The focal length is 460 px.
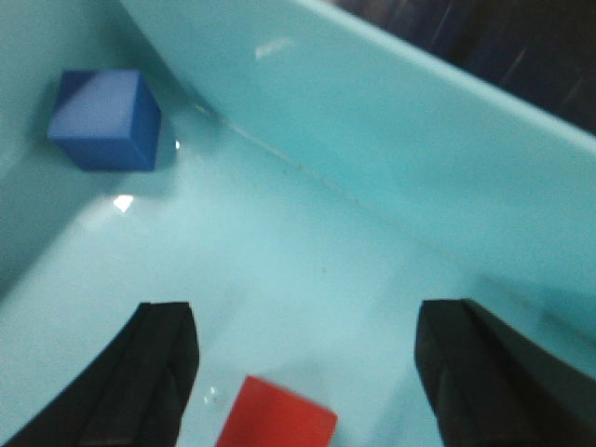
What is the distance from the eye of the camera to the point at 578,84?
0.269 metres

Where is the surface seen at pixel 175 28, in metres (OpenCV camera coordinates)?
(-0.054, -0.079, 0.204)

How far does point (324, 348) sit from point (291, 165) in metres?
0.093

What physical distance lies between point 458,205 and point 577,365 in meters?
0.095

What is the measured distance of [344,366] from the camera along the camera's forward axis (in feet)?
0.675

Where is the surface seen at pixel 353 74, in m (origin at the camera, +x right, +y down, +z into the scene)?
(0.020, -0.048, 0.164)

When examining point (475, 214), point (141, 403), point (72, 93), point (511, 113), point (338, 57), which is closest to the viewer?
point (141, 403)

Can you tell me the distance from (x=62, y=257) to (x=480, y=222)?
0.190m

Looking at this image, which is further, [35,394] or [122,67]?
[122,67]

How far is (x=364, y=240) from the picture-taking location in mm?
226

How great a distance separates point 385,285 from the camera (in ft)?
0.716

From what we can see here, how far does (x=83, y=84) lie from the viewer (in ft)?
0.700

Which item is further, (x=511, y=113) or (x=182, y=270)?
(x=182, y=270)

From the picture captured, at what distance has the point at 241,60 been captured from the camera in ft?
0.643

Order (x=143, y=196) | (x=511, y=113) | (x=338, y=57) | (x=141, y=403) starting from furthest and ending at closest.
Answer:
(x=143, y=196) > (x=338, y=57) > (x=511, y=113) > (x=141, y=403)

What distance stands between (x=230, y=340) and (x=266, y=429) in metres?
0.051

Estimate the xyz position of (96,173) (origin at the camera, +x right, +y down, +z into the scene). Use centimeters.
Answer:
(-10.2, -1.7, 23.5)

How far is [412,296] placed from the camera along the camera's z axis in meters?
0.217

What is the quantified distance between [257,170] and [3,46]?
0.120 m

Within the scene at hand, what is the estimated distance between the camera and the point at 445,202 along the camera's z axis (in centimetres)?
19.3

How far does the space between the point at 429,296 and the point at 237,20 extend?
0.147 meters

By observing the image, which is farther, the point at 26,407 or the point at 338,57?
the point at 26,407

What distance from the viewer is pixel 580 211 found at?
155 mm
